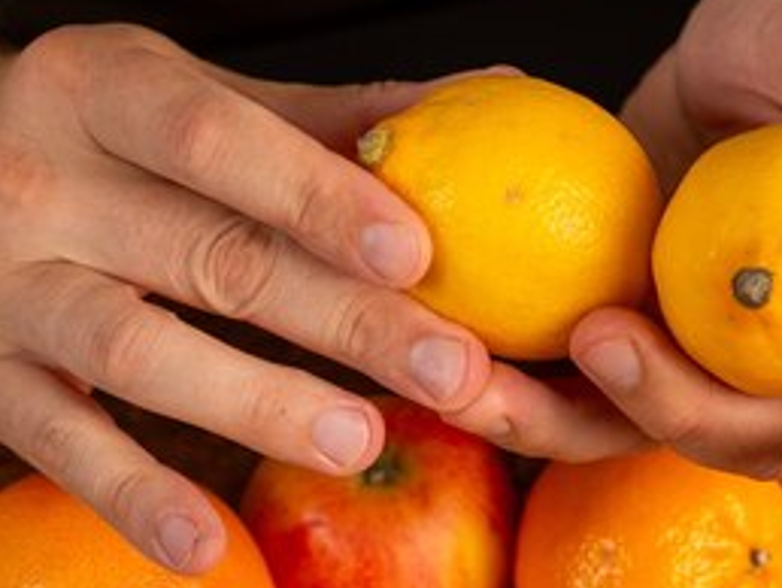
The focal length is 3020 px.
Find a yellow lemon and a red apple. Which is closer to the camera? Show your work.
Yellow lemon: pixel (519, 207), depth ≈ 65.9 cm
Red apple: pixel (389, 553), depth ≈ 73.7 cm
Depths: 65.9 < 73.7
Closer to the camera: yellow lemon
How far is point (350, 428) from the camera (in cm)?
68.5
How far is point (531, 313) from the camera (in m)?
0.68
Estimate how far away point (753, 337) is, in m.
0.65
